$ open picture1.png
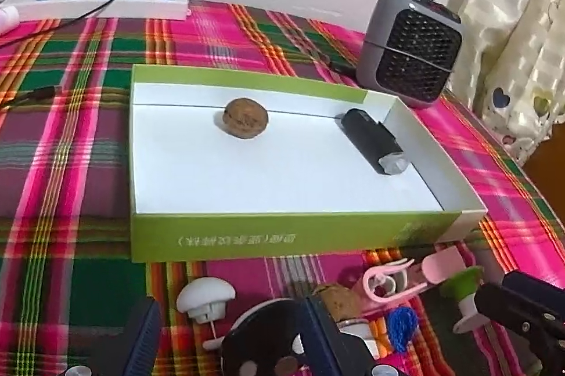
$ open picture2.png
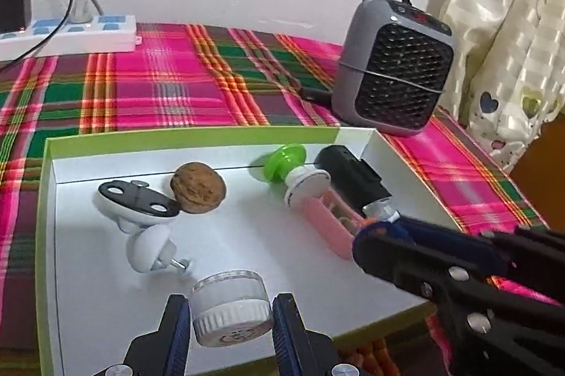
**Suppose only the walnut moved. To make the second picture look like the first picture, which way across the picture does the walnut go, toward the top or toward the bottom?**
Toward the top

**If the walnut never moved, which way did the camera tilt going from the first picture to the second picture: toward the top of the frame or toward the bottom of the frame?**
Toward the top of the frame

